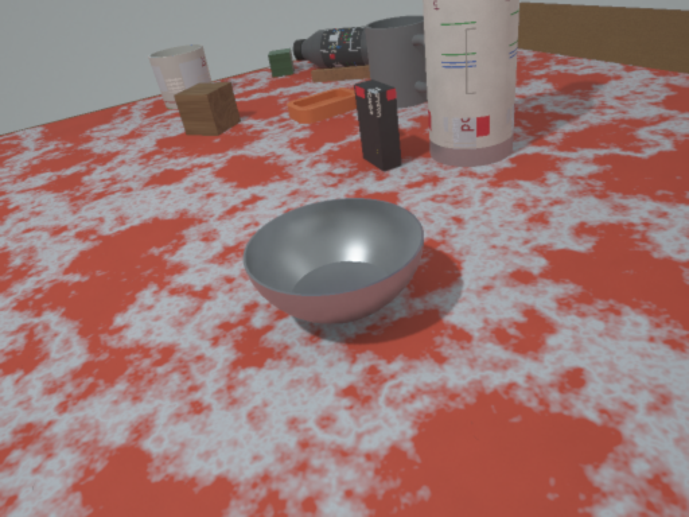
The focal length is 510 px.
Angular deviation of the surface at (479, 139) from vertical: 0 degrees
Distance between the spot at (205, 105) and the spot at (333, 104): 13.6 centimetres
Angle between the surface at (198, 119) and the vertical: 0 degrees
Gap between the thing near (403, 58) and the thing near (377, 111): 11.1 centimetres
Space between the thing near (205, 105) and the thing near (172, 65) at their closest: 8.6 centimetres
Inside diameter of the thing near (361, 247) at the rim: 8.9 centimetres
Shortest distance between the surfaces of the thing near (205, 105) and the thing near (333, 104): 5.8 centimetres
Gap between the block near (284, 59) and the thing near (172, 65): 9.1 centimetres
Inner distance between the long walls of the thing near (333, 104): 3.6 centimetres
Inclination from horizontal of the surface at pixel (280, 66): 90 degrees
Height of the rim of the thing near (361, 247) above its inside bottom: 3.1 centimetres
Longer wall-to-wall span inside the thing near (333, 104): 6.2 centimetres
